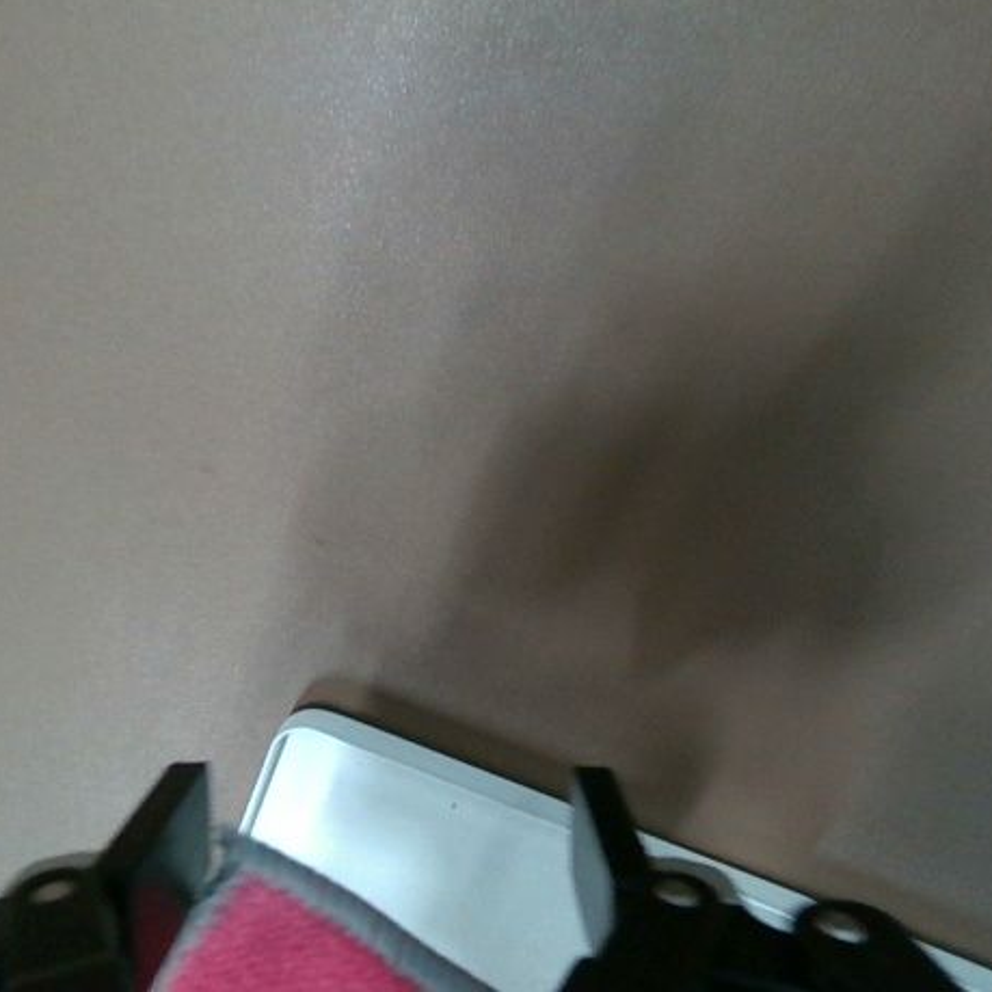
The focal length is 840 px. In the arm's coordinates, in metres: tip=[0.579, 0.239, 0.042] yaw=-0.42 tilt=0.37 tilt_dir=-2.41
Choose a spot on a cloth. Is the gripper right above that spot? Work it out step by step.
Cloth: pixel (284, 941)
Going straight down, the gripper lands at: (390, 799)
Gap right in the picture ≈ -0.009 m
Gap up in the picture ≈ 0.004 m
Picture right, in the arm's axes = (cos(yaw), sin(yaw)) = (cos(-0.42), sin(-0.42)) = (0.913, -0.408)
Picture up, in the arm's axes = (-sin(yaw), cos(yaw)) = (0.408, 0.913)
Move = gap right · picture right + gap up · picture up = -0.009 · (0.913, -0.408) + 0.004 · (0.408, 0.913) = (-0.007, 0.007) m
New position = tip + move = (0.579, 0.239) + (-0.007, 0.007) = (0.572, 0.246) m
Length of the move = √((-0.007)² + 0.007²) = 0.010 m
Lined up (within 0.02 m)? 0.010 < 0.02, so yes
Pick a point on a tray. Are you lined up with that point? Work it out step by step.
Tray: pixel (437, 822)
Going straight down, the gripper lands at: (390, 799)
Gap right in the picture ≈ 0.001 m
Gap up in the picture ≈ -0.052 m
Picture right, in the arm's axes = (cos(yaw), sin(yaw)) = (cos(-0.42), sin(-0.42)) = (0.913, -0.408)
Picture up, in the arm's axes = (-sin(yaw), cos(yaw)) = (0.408, 0.913)
Move = gap right · picture right + gap up · picture up = 0.001 · (0.913, -0.408) + (-0.052) · (0.408, 0.913) = (-0.020, -0.048) m
New position = tip + move = (0.579, 0.239) + (-0.020, -0.048) = (0.559, 0.191) m
Length of the move = √((-0.020)² + (-0.048)²) = 0.052 m
Lined up (within 0.02 m)? 0.052 ≥ 0.02, so no
